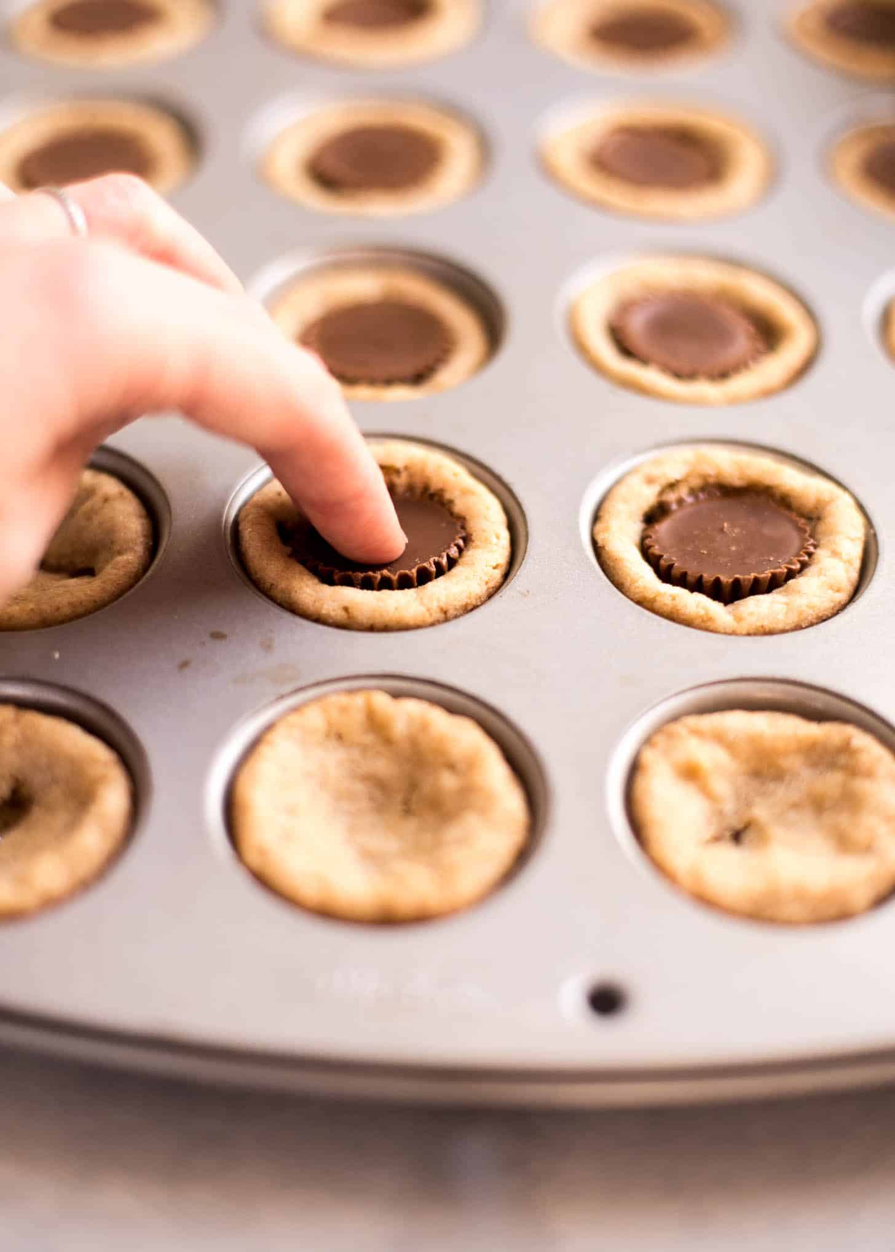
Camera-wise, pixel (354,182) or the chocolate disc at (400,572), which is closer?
The chocolate disc at (400,572)
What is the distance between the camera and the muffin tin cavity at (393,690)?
29.4 centimeters
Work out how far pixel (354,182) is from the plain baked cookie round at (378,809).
16.1 centimeters
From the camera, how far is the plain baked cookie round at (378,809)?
28.9 centimeters
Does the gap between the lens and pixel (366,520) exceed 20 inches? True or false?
False
